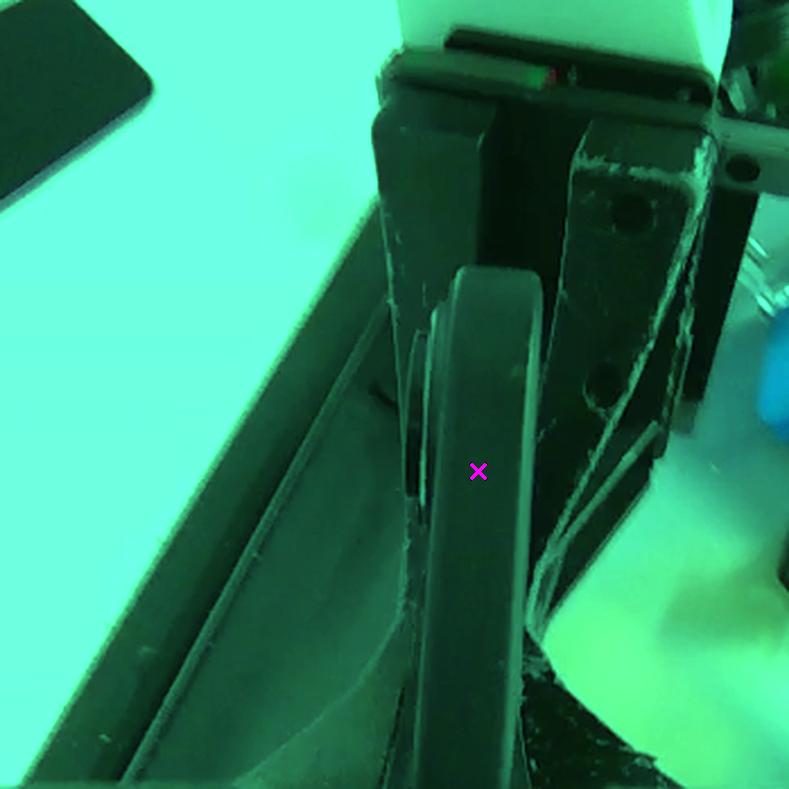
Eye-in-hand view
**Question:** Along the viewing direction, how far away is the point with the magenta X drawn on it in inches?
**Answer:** 3.3

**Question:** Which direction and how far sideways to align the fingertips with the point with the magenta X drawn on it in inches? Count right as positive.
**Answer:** 0.1

